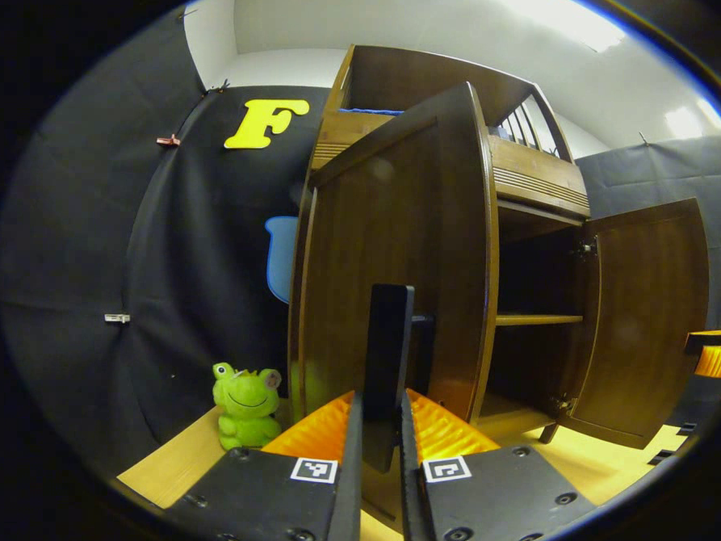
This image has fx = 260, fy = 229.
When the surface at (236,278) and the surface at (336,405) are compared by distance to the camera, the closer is the surface at (336,405).
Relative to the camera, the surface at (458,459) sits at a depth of 5.9 centimetres.
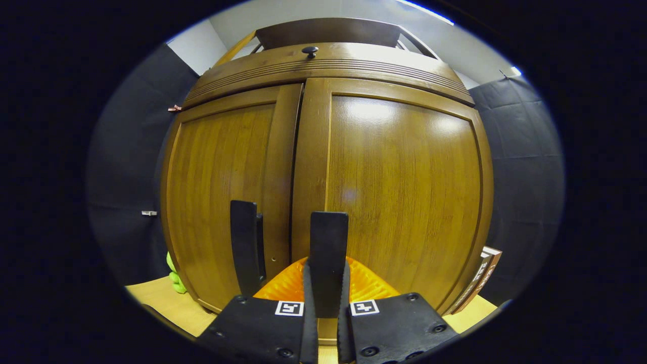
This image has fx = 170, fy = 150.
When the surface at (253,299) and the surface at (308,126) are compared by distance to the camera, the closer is the surface at (253,299).
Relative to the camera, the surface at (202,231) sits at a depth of 18.6 centimetres.
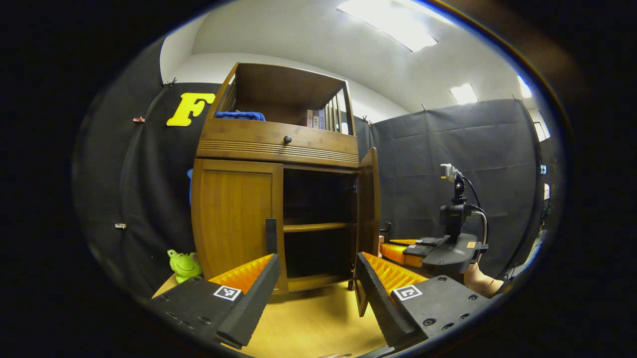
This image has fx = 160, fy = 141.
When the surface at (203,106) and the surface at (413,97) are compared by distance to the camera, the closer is the surface at (203,106).
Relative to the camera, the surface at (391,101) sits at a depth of 224.3 centimetres.
